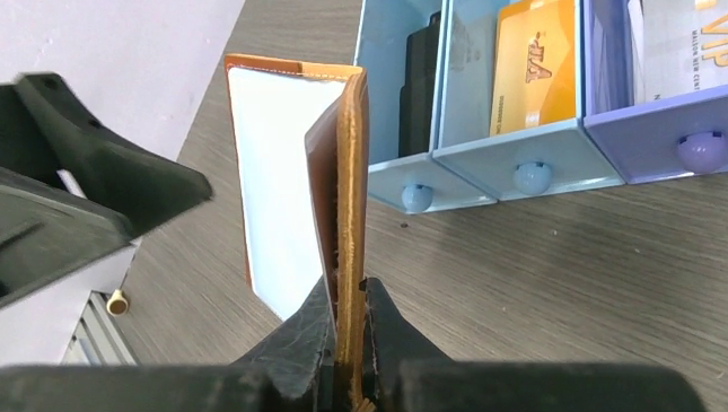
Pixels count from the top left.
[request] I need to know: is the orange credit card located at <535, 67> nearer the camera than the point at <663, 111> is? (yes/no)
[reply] No
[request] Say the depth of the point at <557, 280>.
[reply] 0.269 m
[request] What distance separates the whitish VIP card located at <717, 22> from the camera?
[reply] 0.234 m
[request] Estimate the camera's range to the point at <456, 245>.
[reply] 0.321 m
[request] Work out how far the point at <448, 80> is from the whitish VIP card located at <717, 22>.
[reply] 0.128 m
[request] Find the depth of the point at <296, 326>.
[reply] 0.099 m
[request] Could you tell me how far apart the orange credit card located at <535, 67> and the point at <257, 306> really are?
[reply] 0.300 m
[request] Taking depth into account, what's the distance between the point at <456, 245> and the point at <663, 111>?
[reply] 0.155 m
